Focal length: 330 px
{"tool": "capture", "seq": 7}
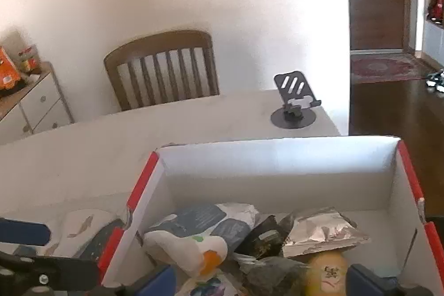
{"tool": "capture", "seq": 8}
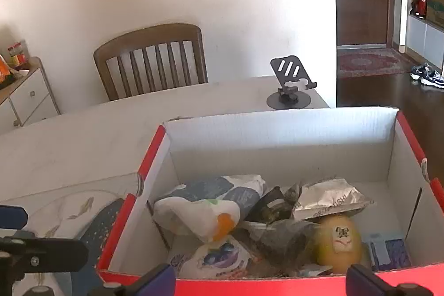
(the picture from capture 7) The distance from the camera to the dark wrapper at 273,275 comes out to 29 cm.
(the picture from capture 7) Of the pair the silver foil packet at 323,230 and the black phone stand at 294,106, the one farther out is the black phone stand.
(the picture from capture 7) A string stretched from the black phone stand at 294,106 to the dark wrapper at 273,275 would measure 33 cm.
